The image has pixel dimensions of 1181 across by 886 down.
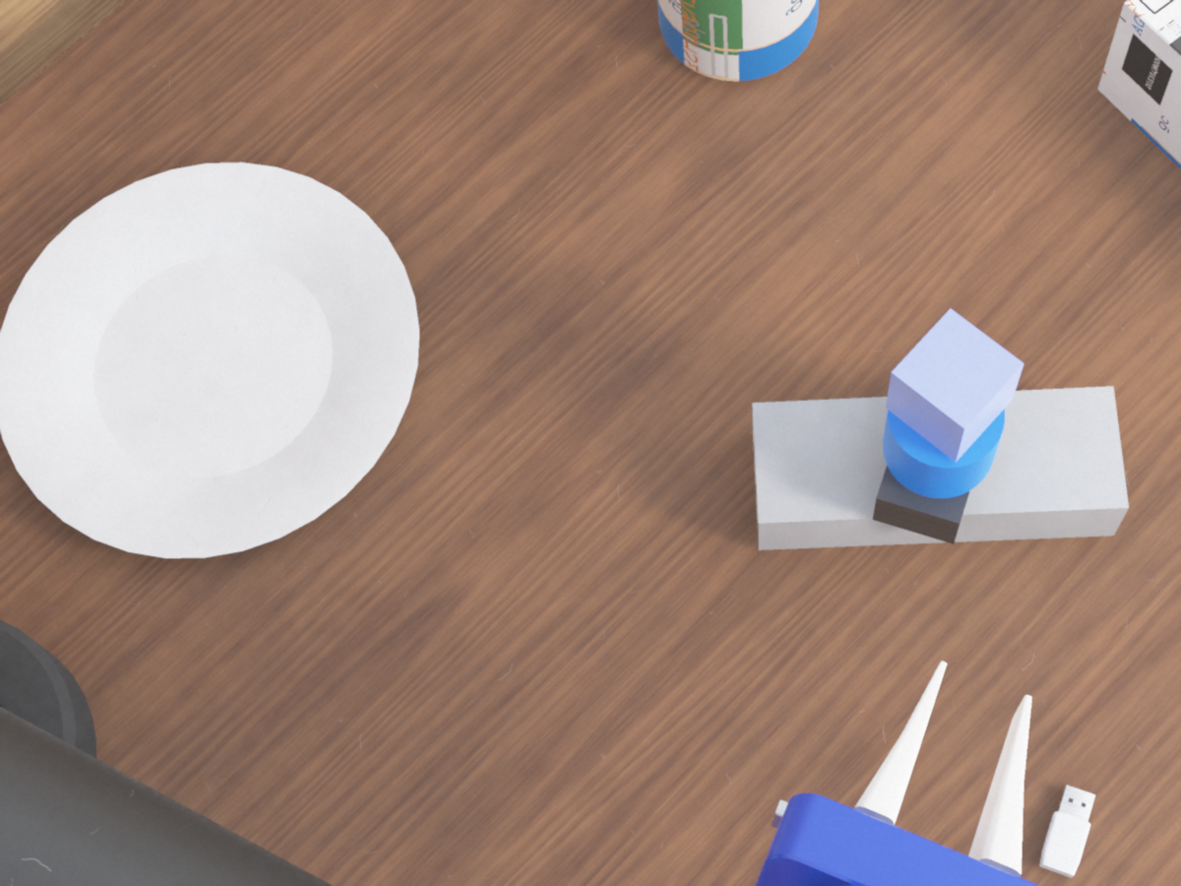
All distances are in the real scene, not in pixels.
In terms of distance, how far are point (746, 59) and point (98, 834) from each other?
0.50 m

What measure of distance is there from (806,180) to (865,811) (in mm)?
366

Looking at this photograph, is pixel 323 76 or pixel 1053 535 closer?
pixel 1053 535

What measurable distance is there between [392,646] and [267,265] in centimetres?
19.6

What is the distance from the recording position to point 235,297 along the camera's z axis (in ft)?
2.94

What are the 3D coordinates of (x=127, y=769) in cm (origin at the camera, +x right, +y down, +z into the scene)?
(-19.8, 13.9, 82.1)

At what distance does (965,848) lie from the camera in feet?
2.56

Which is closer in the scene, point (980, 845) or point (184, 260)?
point (980, 845)

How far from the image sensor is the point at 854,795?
79.2 cm

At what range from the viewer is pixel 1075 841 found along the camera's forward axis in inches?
30.34

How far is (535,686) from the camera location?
82.0cm

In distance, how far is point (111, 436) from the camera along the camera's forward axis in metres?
0.87

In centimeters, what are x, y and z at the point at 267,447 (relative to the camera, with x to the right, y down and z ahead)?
(-14.6, 0.2, 86.6)

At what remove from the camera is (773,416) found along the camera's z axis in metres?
0.82

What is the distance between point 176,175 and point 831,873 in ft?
1.60

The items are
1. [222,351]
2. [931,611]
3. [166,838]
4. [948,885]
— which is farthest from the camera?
[222,351]

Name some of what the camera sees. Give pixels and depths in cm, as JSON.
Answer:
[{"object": "block", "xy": [1017, 498], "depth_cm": 79.5}, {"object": "plate", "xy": [207, 360], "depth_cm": 88.4}]

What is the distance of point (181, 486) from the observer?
86.0 cm
